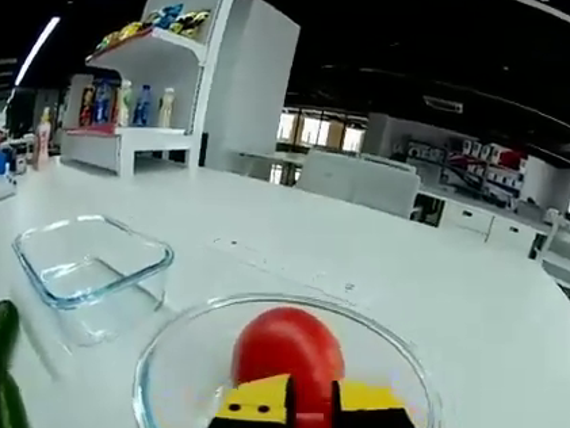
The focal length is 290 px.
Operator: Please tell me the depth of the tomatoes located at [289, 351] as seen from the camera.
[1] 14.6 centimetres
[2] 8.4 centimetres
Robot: [1] 14.6 centimetres
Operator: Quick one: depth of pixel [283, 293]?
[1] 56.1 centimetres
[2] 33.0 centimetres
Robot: [2] 33.0 centimetres
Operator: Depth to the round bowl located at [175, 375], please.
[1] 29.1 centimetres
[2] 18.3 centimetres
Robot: [2] 18.3 centimetres
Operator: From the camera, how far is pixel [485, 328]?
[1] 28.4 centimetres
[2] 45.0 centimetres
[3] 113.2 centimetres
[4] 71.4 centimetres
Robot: [1] 28.4 centimetres
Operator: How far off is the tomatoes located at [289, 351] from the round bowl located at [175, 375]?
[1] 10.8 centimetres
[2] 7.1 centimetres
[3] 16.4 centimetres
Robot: [1] 10.8 centimetres
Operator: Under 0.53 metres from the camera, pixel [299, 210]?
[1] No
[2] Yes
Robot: [1] No
